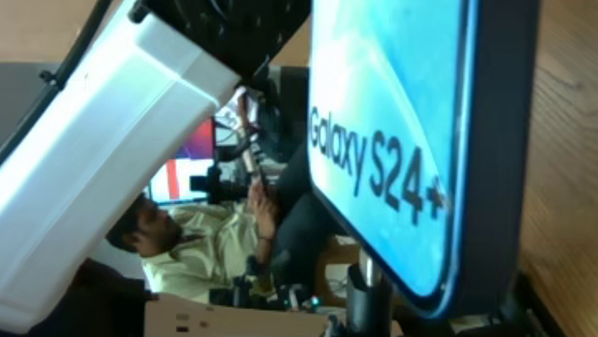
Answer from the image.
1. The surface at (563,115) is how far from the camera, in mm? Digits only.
441
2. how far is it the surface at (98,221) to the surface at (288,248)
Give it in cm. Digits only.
170.7
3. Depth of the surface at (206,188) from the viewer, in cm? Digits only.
310.0
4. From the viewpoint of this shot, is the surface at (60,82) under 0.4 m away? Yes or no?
yes
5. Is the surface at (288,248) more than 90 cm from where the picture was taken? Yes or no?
yes
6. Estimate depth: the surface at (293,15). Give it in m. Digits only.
0.246
